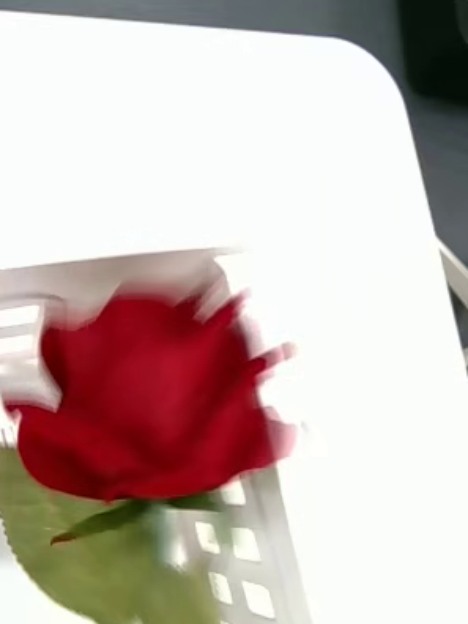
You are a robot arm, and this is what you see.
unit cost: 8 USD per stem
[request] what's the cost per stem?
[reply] It's 8 USD per stem.
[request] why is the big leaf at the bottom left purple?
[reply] The leaf at the bottom left is green, not purple.
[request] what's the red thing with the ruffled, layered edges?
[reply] It's a rose.
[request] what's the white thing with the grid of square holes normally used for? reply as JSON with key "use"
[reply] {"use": "holding or storing items"}
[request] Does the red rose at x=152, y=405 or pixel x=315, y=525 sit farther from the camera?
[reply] pixel x=315, y=525
